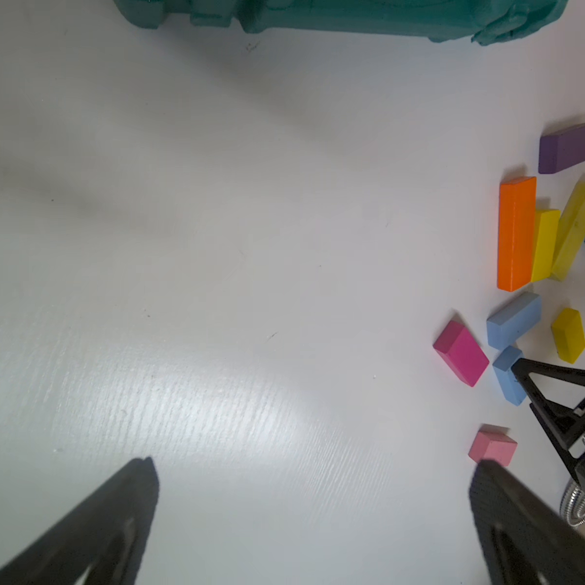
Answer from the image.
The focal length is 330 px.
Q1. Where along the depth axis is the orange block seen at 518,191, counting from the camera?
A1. 0.265 m

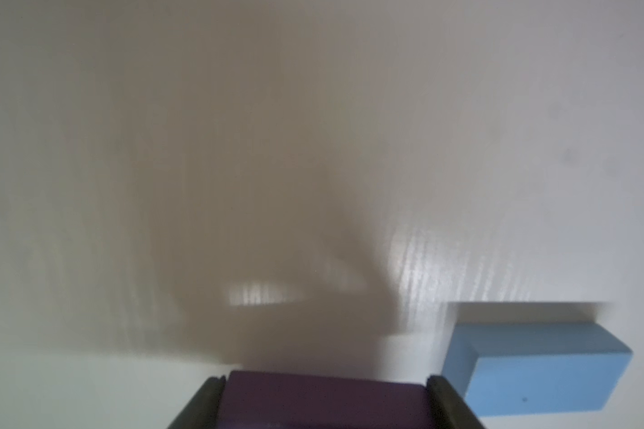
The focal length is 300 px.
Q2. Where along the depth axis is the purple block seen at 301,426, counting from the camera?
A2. 0.080 m

